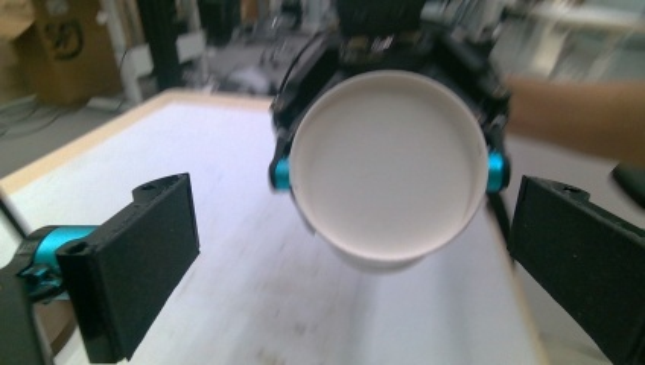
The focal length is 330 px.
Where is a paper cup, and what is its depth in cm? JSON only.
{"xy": [388, 160], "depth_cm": 14.1}
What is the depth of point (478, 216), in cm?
35.7
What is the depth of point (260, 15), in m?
4.001
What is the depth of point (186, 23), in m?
2.529
